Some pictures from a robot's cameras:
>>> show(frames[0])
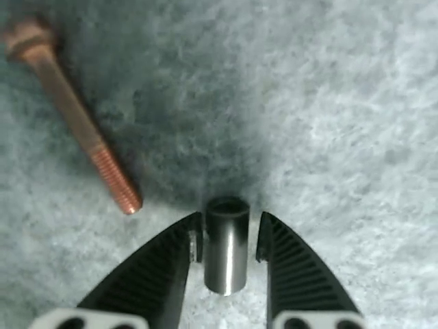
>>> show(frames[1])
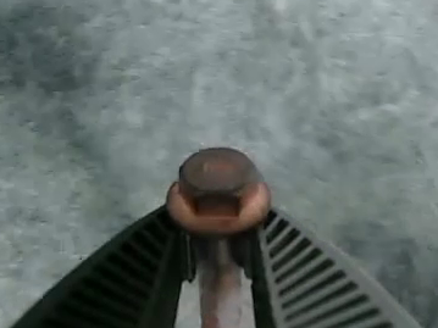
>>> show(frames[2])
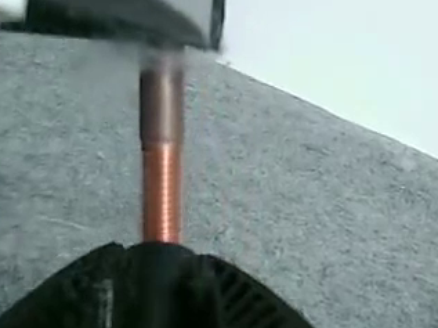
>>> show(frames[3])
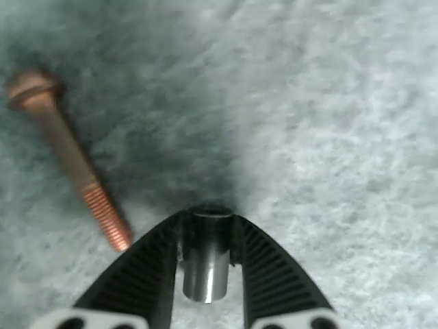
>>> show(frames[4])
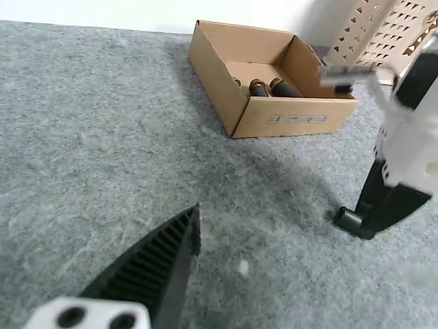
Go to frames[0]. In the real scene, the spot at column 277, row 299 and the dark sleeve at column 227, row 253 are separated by 3.1 centimetres, point to point.
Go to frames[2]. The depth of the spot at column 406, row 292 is 33.4 centimetres.
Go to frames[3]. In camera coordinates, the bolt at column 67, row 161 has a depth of 11.4 centimetres.
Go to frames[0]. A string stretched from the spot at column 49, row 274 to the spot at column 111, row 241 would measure 3.2 centimetres.
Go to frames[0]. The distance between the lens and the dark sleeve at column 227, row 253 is 11.1 centimetres.
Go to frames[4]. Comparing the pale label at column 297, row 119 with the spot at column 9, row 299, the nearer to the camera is the spot at column 9, row 299.
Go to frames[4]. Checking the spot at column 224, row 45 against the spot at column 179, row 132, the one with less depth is the spot at column 179, row 132.
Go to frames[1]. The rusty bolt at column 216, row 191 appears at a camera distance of 11.3 centimetres.
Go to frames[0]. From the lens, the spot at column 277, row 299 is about 8.3 centimetres away.
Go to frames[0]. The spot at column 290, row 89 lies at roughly 11.5 centimetres from the camera.
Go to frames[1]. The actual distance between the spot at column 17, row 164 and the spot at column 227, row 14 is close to 8.7 centimetres.
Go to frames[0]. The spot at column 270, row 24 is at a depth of 10.9 centimetres.
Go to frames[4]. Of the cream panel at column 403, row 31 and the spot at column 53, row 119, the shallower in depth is the spot at column 53, row 119.
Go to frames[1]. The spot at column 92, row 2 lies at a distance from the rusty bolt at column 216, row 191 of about 9.9 centimetres.
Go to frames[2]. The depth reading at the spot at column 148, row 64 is 13.3 centimetres.
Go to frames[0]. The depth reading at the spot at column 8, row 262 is 13.2 centimetres.
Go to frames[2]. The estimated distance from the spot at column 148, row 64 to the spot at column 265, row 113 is 32.3 centimetres.
